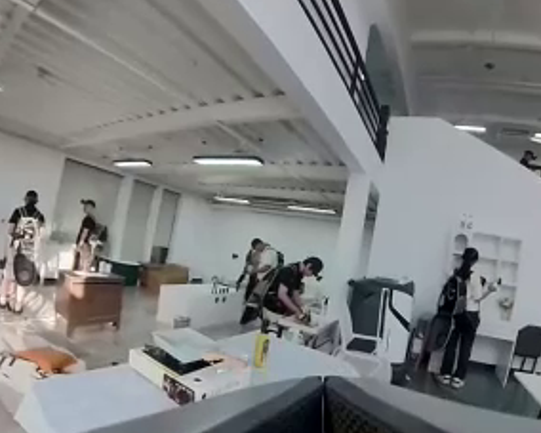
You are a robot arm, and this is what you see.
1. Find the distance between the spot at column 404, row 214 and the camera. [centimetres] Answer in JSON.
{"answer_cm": 397.3}
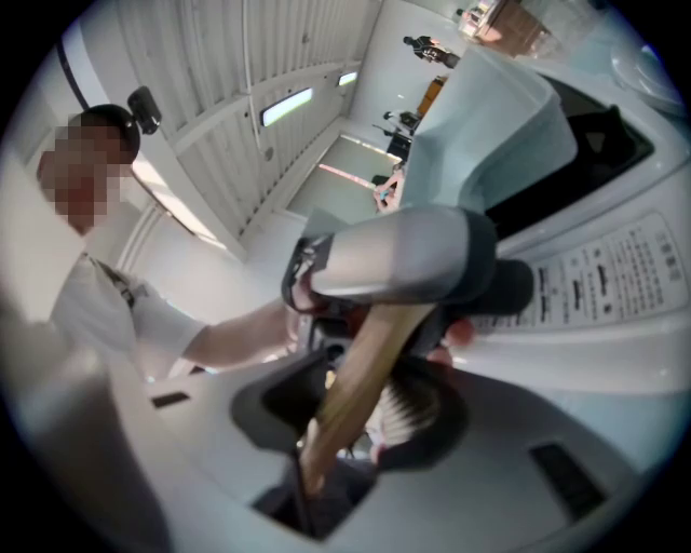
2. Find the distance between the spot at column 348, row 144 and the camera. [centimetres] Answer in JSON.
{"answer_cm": 422.1}
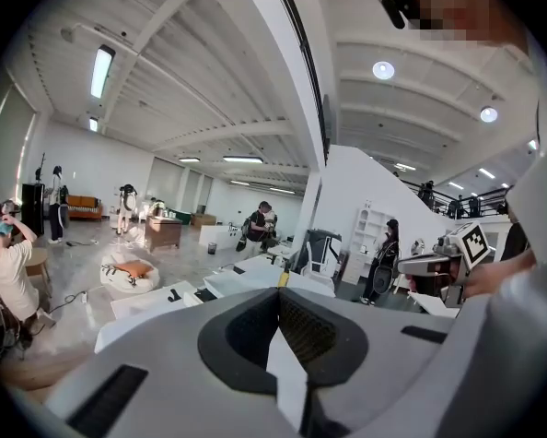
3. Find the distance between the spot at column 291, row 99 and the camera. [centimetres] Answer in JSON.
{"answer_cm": 114.9}
